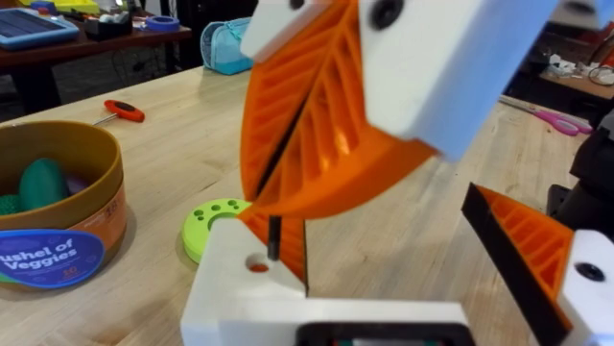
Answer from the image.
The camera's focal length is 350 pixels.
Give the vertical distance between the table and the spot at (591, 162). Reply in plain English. Measured up from the table, the spot at (591, 162) is at 12.1 cm.
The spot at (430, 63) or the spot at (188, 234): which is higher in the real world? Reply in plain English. The one that's higher is the spot at (430, 63).
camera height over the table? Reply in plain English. The lens's height over the table is 28.0 cm.
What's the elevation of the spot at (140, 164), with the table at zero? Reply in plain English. The spot at (140, 164) is 0.0 cm above the table.
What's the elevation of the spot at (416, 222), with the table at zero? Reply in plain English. The spot at (416, 222) is 0.0 cm above the table.
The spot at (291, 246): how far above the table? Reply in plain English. Measured up from the table, the spot at (291, 246) is at 18.4 cm.
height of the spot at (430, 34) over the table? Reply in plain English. The spot at (430, 34) is 26.5 cm above the table.
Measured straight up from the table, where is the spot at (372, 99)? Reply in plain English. Relative to the table, the height of the spot at (372, 99) is 24.9 cm.
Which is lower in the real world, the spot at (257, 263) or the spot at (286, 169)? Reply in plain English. The one that's lower is the spot at (257, 263).
